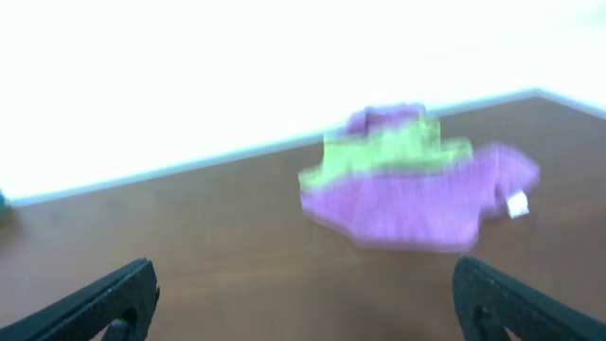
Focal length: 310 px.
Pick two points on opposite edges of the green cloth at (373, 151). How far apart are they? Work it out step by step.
Real size ≈ 25.9 cm
Endpoints: (323, 159), (465, 139)
Apparent size = √((465 - 323)² + (159 - 139)²) = 143 px
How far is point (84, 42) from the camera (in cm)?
53.8
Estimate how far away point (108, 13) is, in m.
0.519
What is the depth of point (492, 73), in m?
0.582
